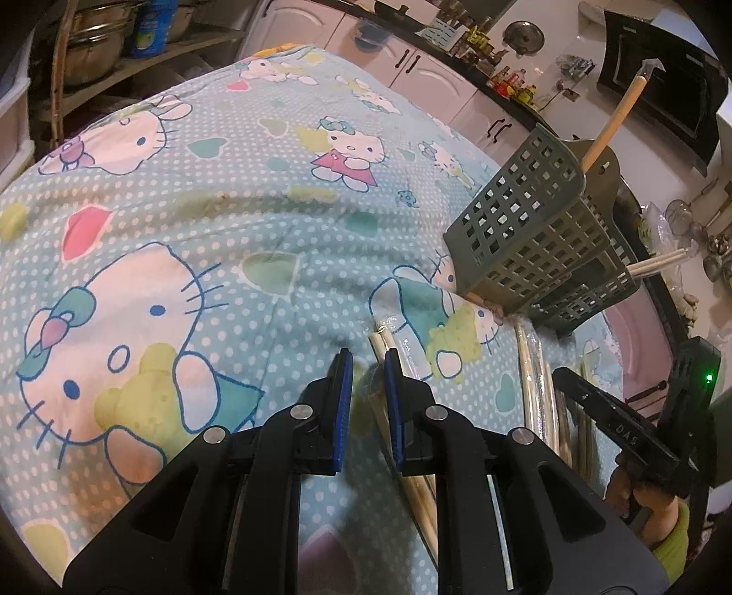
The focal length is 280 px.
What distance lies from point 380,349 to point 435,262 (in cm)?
8.5

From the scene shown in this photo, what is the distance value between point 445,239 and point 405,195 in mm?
49

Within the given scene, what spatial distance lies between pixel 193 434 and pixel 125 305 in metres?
0.06

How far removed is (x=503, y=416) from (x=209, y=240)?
18.9 centimetres

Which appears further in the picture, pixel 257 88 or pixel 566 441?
pixel 257 88

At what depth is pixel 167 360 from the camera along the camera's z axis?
7.8 centimetres

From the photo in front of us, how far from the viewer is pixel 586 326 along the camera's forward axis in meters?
0.33

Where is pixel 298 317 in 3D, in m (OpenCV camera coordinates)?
(-0.028, 0.011, 0.117)

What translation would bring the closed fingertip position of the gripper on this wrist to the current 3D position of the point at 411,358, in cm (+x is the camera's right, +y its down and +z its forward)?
(2.3, -0.2, 0.6)

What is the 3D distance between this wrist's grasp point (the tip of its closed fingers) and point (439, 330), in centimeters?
5.1

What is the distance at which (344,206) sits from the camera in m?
0.17

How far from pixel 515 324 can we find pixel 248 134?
0.25 metres

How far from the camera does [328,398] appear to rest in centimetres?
8.5

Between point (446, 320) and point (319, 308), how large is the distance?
78 mm

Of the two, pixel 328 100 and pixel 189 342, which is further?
pixel 328 100

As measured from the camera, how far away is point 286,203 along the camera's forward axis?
0.14 m

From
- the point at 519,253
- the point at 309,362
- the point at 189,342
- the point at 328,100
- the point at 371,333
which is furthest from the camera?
the point at 328,100

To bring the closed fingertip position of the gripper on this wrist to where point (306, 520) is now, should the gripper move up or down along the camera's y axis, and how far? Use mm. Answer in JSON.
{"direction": "down", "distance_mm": 46}

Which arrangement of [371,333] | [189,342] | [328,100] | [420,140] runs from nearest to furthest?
[189,342] < [371,333] < [328,100] < [420,140]

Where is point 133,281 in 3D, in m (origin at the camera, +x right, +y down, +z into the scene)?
(-0.093, -0.004, 0.085)

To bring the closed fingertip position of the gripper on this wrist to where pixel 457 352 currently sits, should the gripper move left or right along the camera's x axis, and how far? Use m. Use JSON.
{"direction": "right", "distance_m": 0.053}

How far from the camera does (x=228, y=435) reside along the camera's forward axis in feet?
0.21

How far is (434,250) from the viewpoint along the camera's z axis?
0.634 ft

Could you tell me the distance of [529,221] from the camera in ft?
0.48

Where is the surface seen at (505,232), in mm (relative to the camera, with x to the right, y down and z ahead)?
(91, -39, 164)

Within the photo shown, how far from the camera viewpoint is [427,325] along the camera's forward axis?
0.500ft

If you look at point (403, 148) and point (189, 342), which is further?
point (403, 148)
